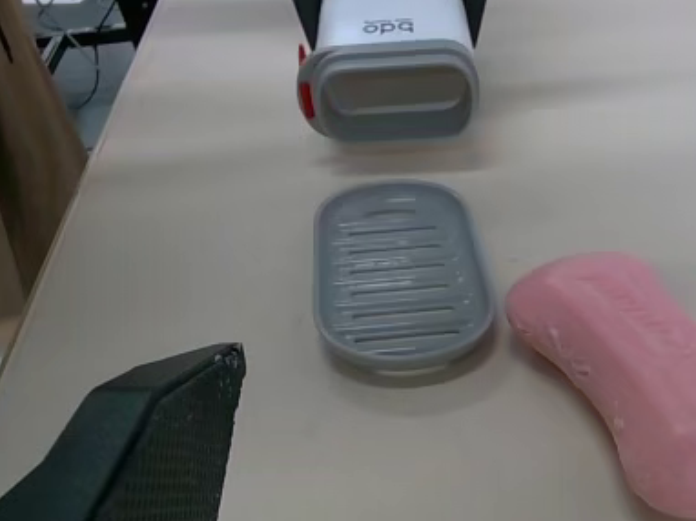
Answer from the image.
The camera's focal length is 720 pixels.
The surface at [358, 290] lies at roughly 0.21 m from the camera.
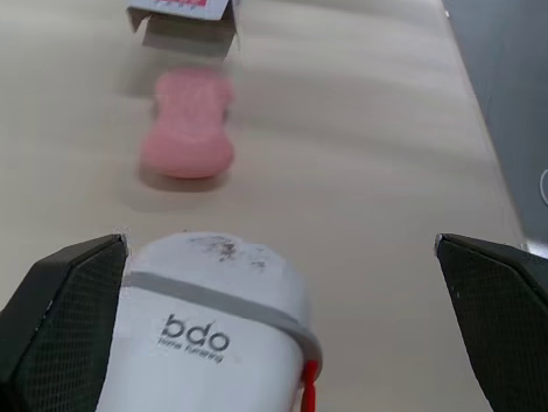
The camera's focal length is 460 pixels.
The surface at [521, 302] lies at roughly 0.07 m from the camera.
